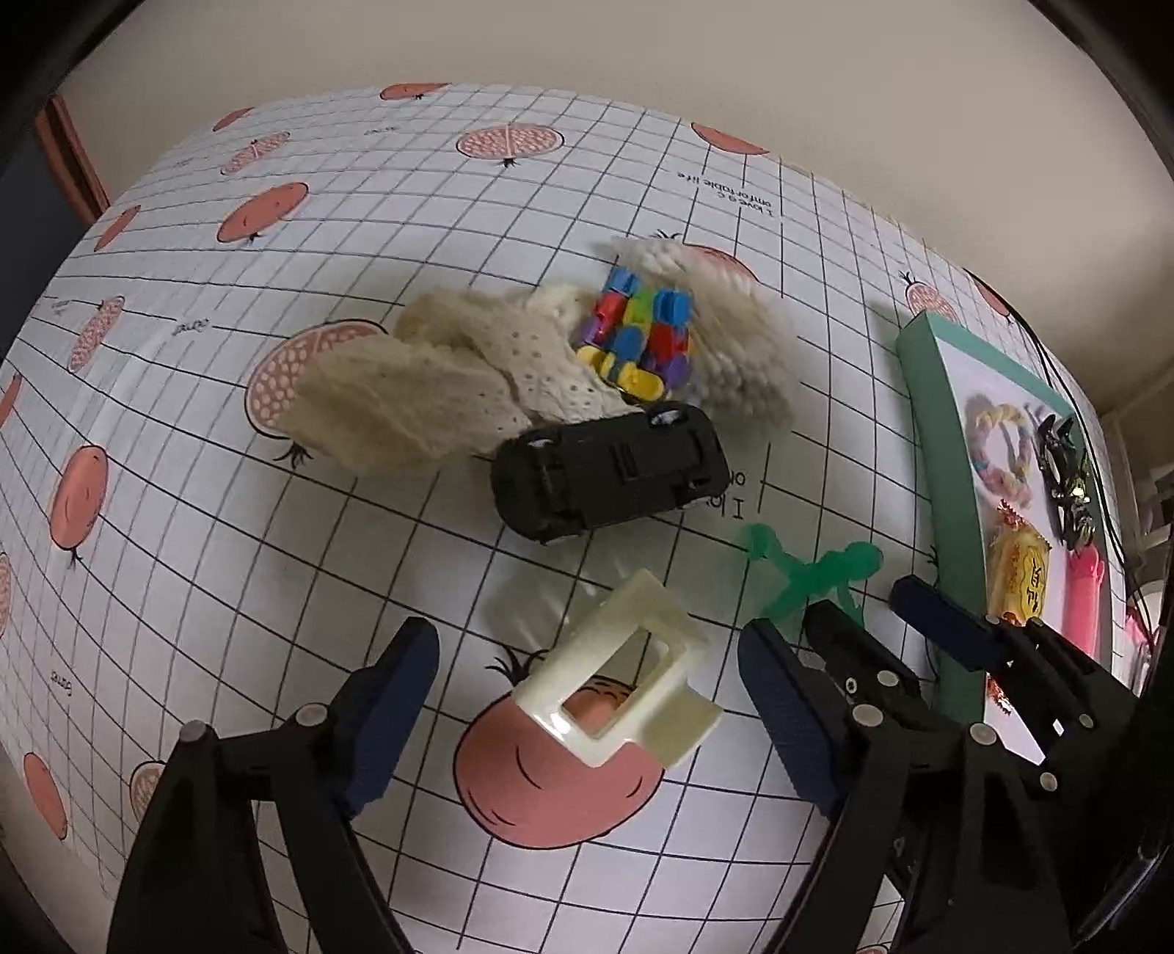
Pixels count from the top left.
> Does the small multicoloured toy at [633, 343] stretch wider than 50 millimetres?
No.
